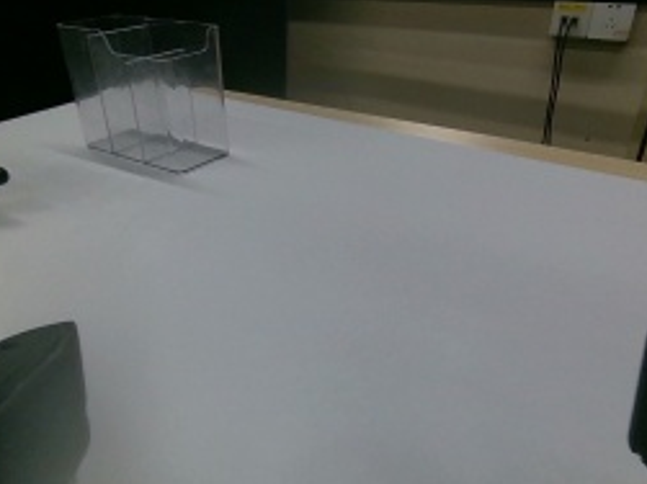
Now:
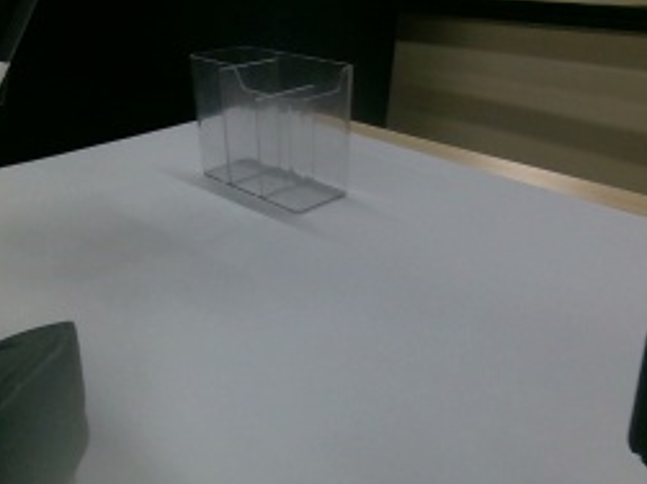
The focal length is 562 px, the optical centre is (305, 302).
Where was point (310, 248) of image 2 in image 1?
[193, 204]
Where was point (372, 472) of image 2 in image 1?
[247, 382]
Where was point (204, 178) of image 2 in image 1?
[87, 150]
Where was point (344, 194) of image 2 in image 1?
[226, 153]
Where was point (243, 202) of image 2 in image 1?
[128, 169]
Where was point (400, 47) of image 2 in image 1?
[292, 27]
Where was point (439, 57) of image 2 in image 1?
[332, 35]
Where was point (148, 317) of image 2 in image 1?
[29, 278]
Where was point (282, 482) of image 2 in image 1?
[161, 401]
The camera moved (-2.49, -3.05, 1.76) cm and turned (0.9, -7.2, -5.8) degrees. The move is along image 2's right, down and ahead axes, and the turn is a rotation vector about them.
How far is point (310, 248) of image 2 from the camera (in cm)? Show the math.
Match in image 1: (193, 204)
Lens distortion: small
Without the rotation = (193, 204) rotated by (-0.9, 7.2, 5.8) degrees = (275, 207)
Parallax in y = 207 - 248 = -41 px
Pixels from centre = 207 - 302 = -95 px
Depth = (focal length * move down - pixels from centre * move ahead) / parallax = (562 * (-3.05) - (-95) * 1.76) / (-41) = (-1714.1 - (-167.2)) / (-41) = -1546.9 / (-41) = 37.7 cm
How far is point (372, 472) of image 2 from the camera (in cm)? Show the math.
Match in image 1: (247, 382)
Lens distortion: small
Without the rotation = (247, 382) rotated by (-0.9, 7.2, 5.8) degrees = (309, 388)
Parallax in y = 388 - 472 = -84 px
Pixels from centre = 388 - 302 = 86 px
Depth = (focal length * move down - pixels from centre * move ahead) / parallax = (562 * (-3.05) - 86 * 1.76) / (-84) = (-1714.1 - 151.36) / (-84) = -1865.46 / (-84) = 22.2 cm
